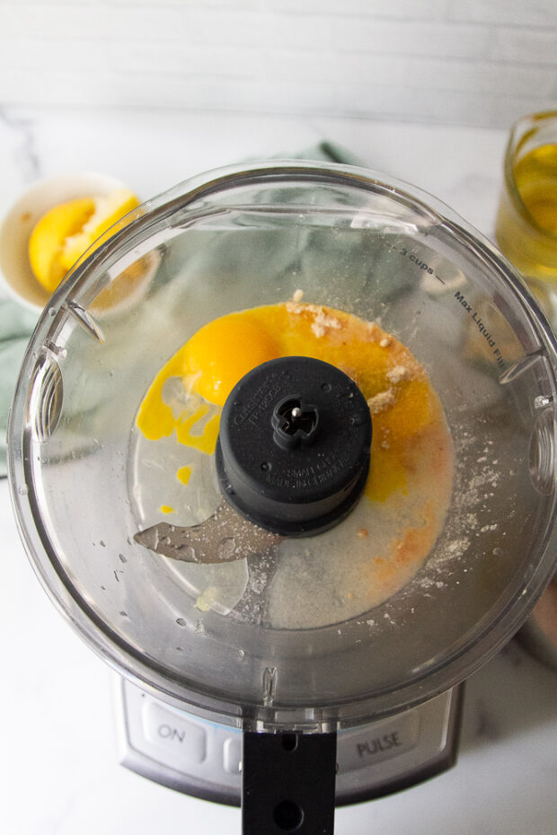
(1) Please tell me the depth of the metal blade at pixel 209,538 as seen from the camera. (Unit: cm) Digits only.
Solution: 52.4
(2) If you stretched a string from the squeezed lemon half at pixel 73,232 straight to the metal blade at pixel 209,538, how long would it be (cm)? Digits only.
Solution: 20.7
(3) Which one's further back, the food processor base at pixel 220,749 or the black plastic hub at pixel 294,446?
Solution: food processor base
